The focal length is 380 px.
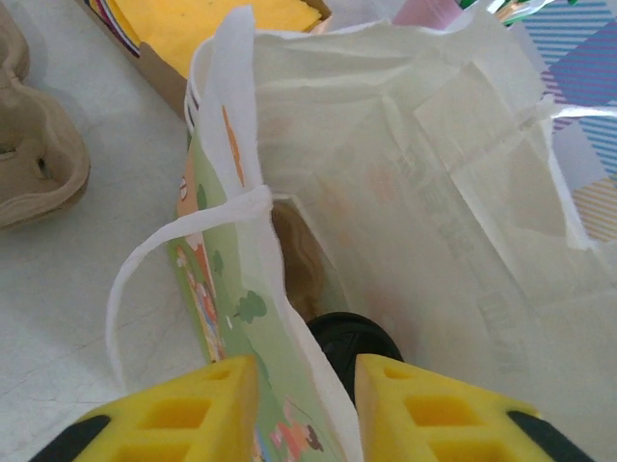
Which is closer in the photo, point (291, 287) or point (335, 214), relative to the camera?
point (335, 214)

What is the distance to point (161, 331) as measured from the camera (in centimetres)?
31.2

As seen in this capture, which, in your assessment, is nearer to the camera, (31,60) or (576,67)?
(31,60)

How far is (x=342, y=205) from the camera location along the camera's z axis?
0.30 metres

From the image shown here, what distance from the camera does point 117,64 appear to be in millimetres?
376

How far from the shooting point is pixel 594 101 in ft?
1.64

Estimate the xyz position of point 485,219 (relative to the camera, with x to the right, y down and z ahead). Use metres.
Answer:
(0.094, -0.006, 0.194)

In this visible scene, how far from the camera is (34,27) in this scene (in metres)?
0.36

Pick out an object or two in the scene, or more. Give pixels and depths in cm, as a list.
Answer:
- white bag (424,183): 22.6 cm

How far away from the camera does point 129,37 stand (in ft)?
1.18

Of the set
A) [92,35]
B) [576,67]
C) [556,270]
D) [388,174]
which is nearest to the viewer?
[556,270]

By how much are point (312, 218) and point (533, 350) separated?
0.20 m

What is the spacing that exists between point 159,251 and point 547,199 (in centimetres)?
28.8

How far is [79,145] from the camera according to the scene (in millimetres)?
280

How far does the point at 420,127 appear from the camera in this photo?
216mm

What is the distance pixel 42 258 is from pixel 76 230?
1.28 inches

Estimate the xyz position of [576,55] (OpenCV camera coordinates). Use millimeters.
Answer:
(371, -240, 507)

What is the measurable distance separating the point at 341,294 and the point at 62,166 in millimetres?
247
